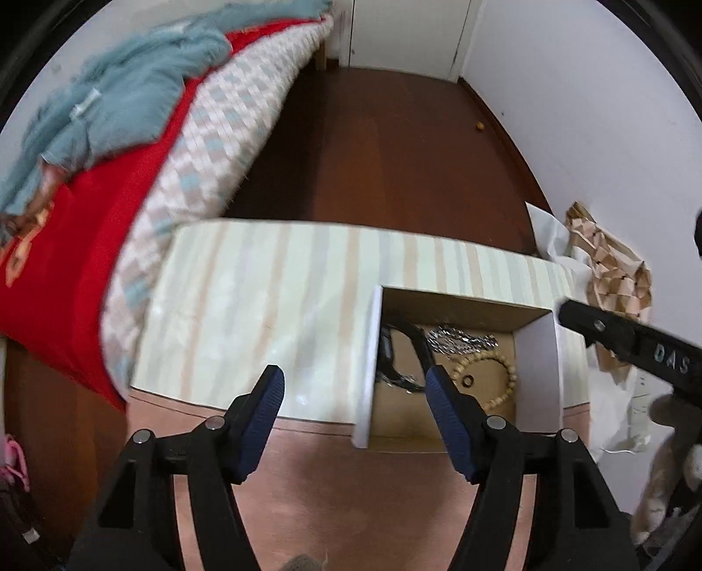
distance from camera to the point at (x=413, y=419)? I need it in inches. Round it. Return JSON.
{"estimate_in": 9}
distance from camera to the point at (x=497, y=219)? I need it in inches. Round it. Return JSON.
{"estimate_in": 36}
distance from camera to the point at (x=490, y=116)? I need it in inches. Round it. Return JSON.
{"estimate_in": 48}
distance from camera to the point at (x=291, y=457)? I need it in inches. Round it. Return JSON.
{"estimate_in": 8}
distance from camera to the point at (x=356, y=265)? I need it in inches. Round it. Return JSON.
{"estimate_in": 11}
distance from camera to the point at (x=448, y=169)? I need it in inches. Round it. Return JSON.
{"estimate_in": 39}
